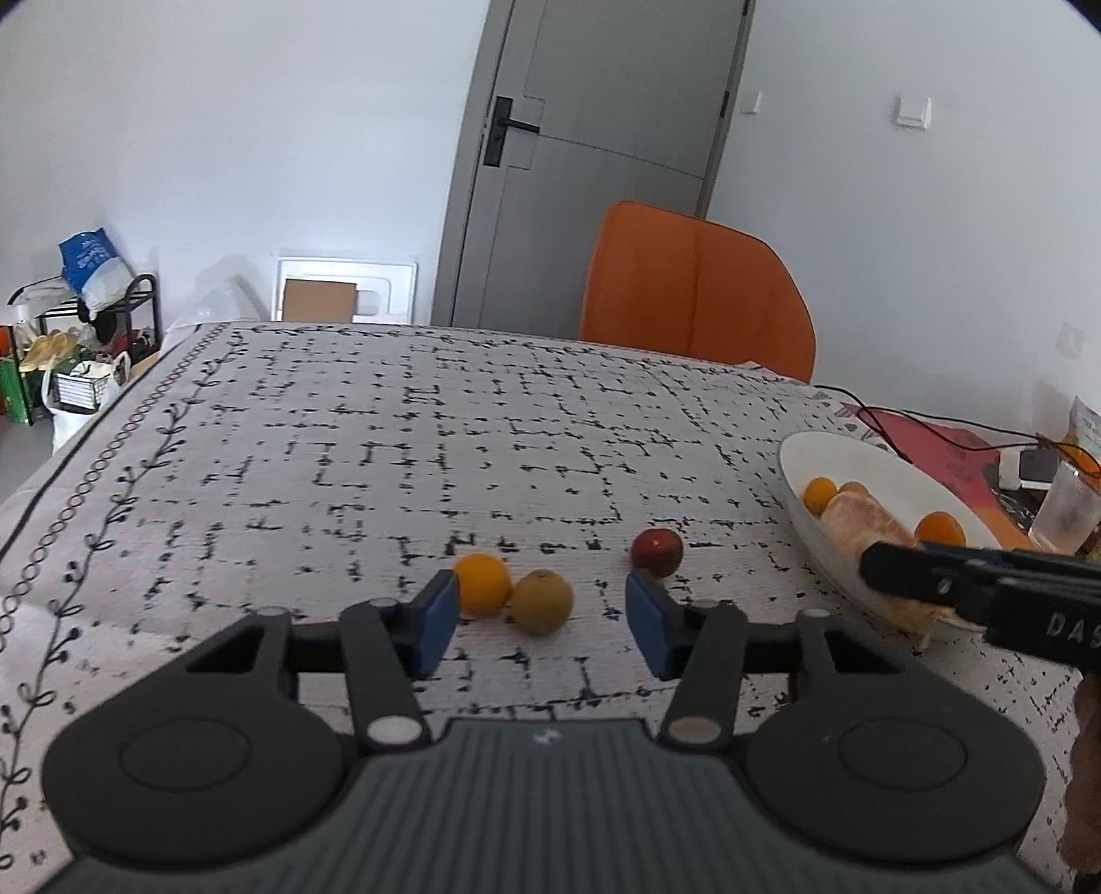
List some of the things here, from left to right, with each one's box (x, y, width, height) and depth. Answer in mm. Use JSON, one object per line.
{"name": "black metal rack", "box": [7, 274, 157, 151], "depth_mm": 1259}
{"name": "brown cardboard box", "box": [282, 279, 75, 44], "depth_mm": 1456}
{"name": "grey door", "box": [453, 0, 290, 338], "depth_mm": 1356}
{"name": "orange fruit", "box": [453, 554, 59, 62], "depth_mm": 194}
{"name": "brown round fruit", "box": [509, 569, 65, 67], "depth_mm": 191}
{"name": "orange chair", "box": [579, 201, 236, 181], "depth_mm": 749}
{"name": "dark red fruit", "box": [630, 528, 54, 51], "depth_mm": 228}
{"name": "white light switch", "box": [739, 91, 23, 23], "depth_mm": 1314}
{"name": "white bowl", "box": [778, 431, 222, 198], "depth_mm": 331}
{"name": "orange fruit", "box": [802, 477, 36, 39], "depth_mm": 302}
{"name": "white light switch", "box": [896, 96, 36, 33], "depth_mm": 722}
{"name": "orange fruit", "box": [915, 511, 51, 36], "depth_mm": 270}

